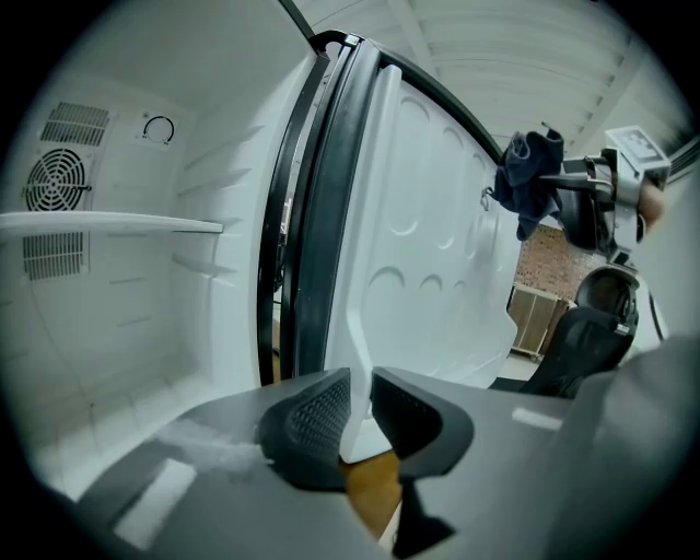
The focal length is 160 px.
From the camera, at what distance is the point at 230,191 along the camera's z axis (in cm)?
10.5

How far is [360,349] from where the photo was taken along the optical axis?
0.334ft

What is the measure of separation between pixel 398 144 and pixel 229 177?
0.149 m

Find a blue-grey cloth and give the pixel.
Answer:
(531, 174)

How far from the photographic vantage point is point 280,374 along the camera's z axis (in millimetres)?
125

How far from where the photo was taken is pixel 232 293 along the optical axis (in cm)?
11.8

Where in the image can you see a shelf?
(108, 223)

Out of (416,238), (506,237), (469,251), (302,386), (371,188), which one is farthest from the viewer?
(506,237)

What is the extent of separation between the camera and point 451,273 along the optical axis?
0.181 meters

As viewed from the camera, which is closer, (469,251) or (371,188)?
(371,188)

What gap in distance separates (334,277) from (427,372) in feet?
0.679

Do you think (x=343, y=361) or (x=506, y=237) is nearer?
(x=343, y=361)

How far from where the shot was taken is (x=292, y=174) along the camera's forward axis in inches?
4.50

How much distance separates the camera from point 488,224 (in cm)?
19.9

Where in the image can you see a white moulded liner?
(436,240)

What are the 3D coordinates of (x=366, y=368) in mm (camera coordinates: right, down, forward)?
(7, 57, 105)

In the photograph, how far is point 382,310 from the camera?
0.498 feet

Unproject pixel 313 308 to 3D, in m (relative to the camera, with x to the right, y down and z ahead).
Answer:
(-0.030, 0.017, 0.111)

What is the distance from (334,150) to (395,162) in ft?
0.199

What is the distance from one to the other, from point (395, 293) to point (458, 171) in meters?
0.165
